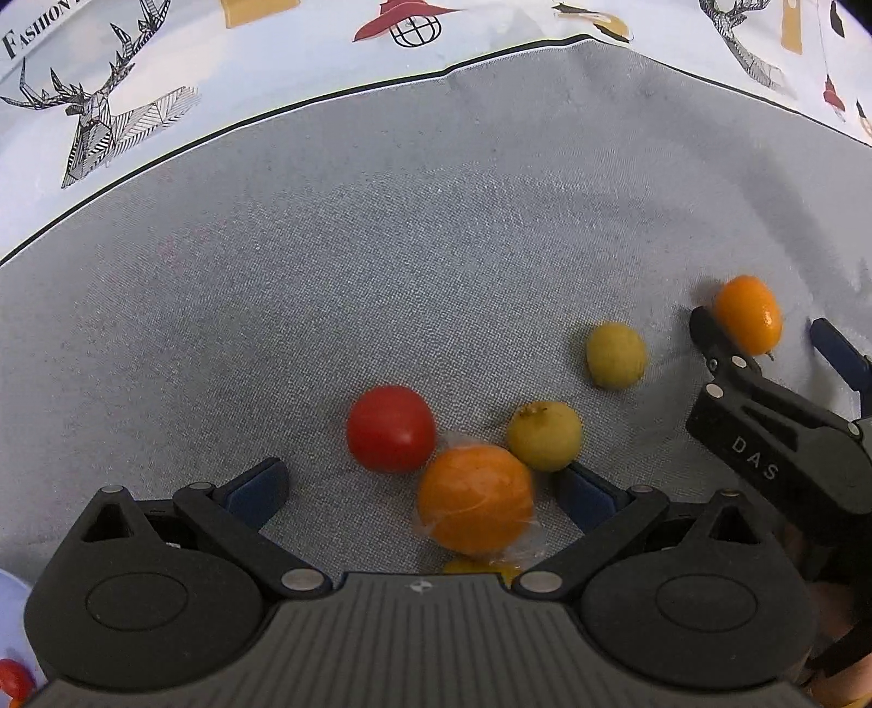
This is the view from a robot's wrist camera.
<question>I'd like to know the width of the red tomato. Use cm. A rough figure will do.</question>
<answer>Roughly 3 cm</answer>
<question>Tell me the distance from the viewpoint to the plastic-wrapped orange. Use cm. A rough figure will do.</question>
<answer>Roughly 11 cm</answer>
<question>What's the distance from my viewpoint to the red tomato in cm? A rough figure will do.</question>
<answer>Roughly 13 cm</answer>
